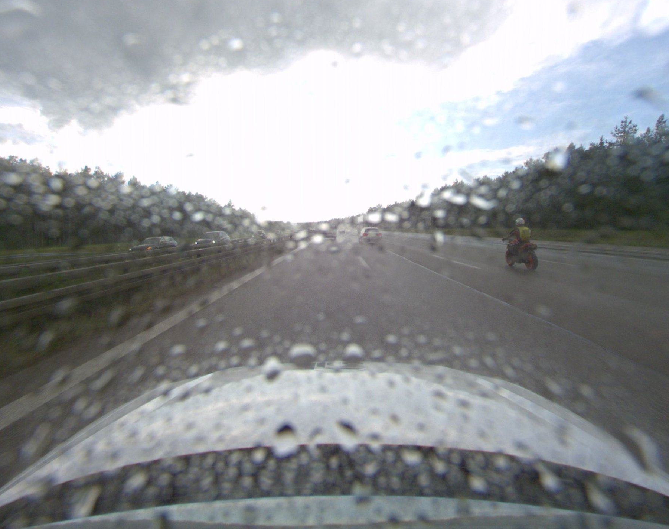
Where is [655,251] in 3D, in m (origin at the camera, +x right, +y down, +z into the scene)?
(16.38, -0.71, 18.67)

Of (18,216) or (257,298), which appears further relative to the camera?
(18,216)

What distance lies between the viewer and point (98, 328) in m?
5.44

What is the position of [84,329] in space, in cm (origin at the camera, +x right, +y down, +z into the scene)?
(-363, 91, 531)

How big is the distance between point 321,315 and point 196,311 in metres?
2.31

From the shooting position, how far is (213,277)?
10567mm

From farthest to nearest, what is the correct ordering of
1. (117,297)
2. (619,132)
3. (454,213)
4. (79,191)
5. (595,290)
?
(454,213), (79,191), (619,132), (595,290), (117,297)

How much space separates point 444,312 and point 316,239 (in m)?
36.5

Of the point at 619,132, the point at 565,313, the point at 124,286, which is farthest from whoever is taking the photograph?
the point at 619,132

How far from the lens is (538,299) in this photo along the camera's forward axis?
720 centimetres

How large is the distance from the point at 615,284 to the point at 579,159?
45705 mm

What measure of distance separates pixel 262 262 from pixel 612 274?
1267 cm

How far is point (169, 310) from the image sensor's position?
21.7ft

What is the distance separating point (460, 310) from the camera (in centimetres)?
647

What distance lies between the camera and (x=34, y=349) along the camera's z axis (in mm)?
4445

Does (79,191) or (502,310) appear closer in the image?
(502,310)

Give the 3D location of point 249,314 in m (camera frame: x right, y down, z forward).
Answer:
(-1.48, 0.83, 6.35)

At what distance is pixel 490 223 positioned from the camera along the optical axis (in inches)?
2669

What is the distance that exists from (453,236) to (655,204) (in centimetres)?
4734

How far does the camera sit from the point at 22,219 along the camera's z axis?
171 feet

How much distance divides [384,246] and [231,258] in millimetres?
18619

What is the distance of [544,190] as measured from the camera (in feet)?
155

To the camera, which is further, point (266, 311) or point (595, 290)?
point (595, 290)
